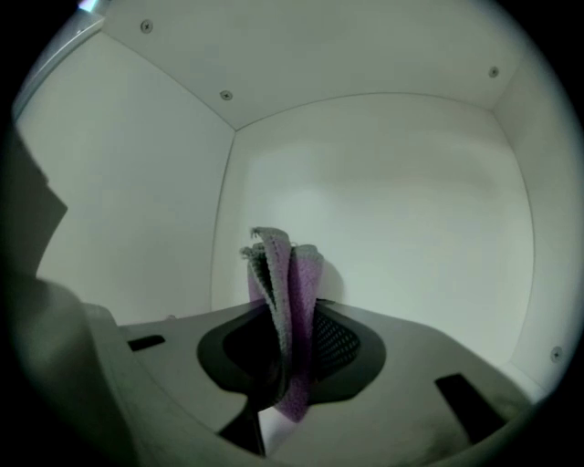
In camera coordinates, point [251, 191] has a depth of 15.4 centimeters.
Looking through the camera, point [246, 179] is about 16.0 centimeters away.
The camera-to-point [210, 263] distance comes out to 16.2 centimeters.
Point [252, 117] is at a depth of 16.0 centimeters.
